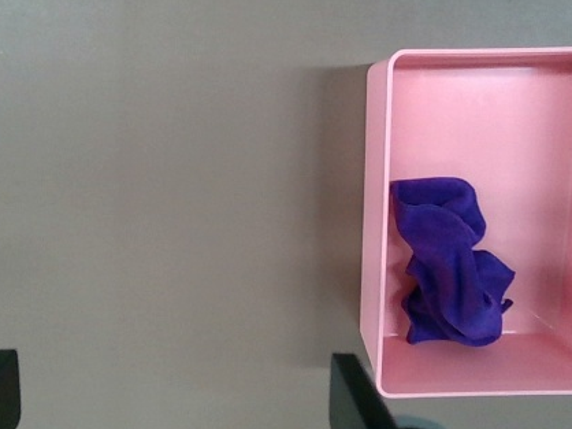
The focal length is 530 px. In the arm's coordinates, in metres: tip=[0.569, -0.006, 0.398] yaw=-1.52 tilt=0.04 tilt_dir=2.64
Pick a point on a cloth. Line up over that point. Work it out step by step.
Cloth: pixel (456, 303)
Going straight down, the gripper lands at: (209, 170)
Gap right in the image ≈ 0.240 m
Gap up in the image ≈ -0.124 m
Image right, in the arm's axes = (cos(yaw), sin(yaw)) = (cos(-1.52), sin(-1.52)) = (0.051, -0.999)
Image up, in the arm's axes = (-sin(yaw), cos(yaw)) = (0.999, 0.051)
Move = gap right × image right + gap up × image up = 0.240 × (0.051, -0.999) + (-0.124) × (0.999, 0.051) = (-0.112, -0.246) m
New position = tip + move = (0.569, -0.006) + (-0.112, -0.246) = (0.457, -0.252) m
Length of the move = √((-0.112)² + (-0.246)²) = 0.270 m
Lined up to begin with (within 0.02 m)? 0.270 ≥ 0.02, so no
